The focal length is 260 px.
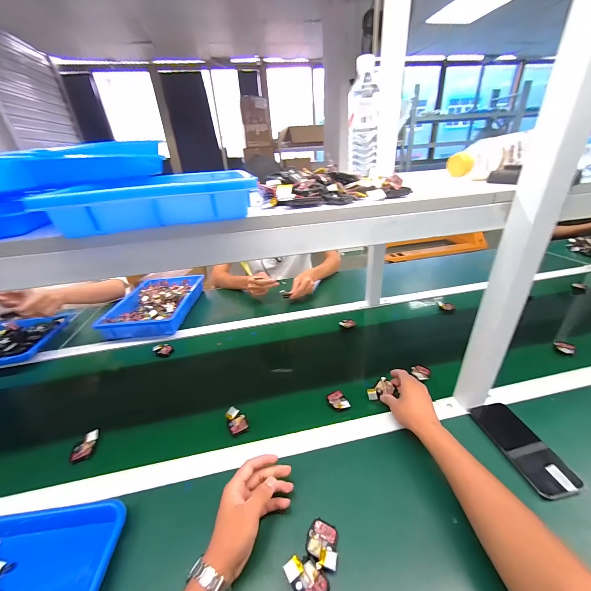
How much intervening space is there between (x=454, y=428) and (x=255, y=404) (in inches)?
15.74

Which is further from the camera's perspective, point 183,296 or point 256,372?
point 256,372

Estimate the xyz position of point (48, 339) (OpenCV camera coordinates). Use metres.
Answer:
(-0.724, 0.128, 0.775)

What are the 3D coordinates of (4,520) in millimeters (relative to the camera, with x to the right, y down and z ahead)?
(-433, 335, 394)

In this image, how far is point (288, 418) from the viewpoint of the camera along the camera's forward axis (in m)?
0.547

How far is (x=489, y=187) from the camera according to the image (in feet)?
1.367

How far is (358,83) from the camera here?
529 mm

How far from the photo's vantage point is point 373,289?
2.854 feet

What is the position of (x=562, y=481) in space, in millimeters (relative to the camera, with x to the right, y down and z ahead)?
(399, 278, 396)

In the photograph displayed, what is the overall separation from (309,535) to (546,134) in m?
0.607

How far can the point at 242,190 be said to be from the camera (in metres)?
0.295

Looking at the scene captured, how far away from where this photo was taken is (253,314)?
0.975 metres

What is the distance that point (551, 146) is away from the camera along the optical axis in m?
0.322

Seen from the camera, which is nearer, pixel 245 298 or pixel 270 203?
pixel 270 203

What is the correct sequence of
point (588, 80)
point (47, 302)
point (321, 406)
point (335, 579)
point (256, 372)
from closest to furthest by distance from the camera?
point (588, 80)
point (335, 579)
point (321, 406)
point (47, 302)
point (256, 372)

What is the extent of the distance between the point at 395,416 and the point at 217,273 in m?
0.845

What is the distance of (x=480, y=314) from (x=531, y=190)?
0.659ft

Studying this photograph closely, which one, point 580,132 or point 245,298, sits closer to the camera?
point 580,132

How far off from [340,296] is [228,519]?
0.785 meters

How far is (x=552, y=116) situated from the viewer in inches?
12.47

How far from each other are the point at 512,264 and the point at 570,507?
0.352 meters

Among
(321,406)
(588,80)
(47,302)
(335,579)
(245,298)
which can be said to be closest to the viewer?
(588,80)

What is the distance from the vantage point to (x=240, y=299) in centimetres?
103.9
